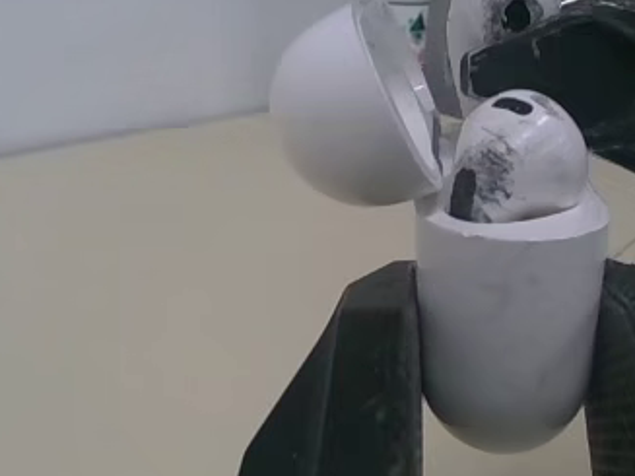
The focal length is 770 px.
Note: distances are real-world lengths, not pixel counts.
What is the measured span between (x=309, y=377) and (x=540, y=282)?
0.93 inches

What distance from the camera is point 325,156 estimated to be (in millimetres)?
79

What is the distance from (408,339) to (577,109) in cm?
3.4

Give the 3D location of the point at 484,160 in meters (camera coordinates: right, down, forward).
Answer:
(0.016, -0.007, 0.073)

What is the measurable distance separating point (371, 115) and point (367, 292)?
19 millimetres

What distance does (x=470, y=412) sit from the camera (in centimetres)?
7.9

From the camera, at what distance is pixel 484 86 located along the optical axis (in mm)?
85

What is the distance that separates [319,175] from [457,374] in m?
0.025

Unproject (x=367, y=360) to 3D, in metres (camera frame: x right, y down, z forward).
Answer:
(0.005, 0.011, 0.071)

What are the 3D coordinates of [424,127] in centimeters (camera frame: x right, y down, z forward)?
(1.1, -1.1, 7.7)

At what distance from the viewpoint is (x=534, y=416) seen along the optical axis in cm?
7.8

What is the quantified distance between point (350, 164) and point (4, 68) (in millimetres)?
570

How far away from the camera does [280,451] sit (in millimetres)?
66

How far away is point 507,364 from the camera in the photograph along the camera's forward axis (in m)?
0.075

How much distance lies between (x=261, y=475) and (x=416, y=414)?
14 mm

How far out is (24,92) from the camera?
0.605m

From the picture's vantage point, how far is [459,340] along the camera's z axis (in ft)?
0.252

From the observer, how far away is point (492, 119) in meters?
0.073
